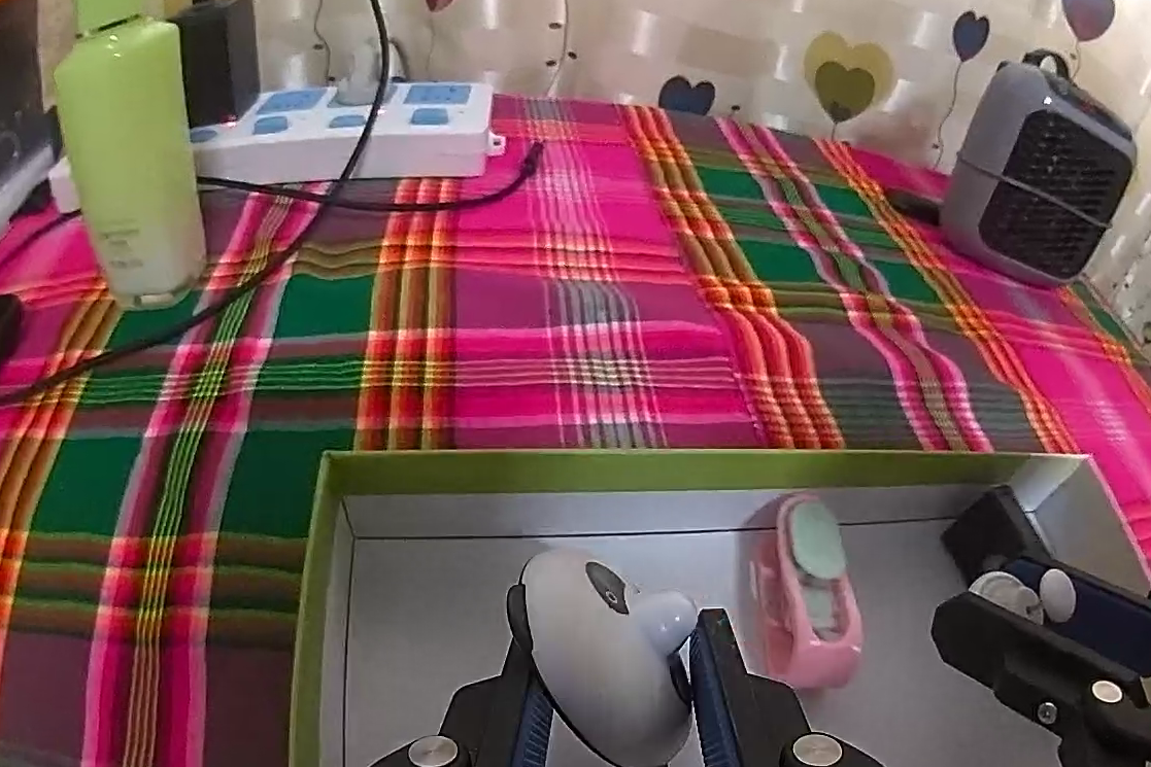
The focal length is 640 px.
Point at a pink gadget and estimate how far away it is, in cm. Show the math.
Position in the image: (802, 579)
Opposite edges: (757, 599), (850, 586)
Apparent size = sqrt((850 - 757)^2 + (599 - 586)^2) = 94 px
Actual size: about 2.4 cm
Distance from the camera = focal length * actual size / apparent size = 640 * 2.4 / 94 = 16.3 cm
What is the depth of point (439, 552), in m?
0.155
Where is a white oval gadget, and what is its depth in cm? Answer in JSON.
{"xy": [607, 639], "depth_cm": 10.0}
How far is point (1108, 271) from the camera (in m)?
0.532
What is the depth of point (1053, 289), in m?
0.344
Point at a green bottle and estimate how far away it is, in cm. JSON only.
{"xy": [137, 249], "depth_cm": 16.9}
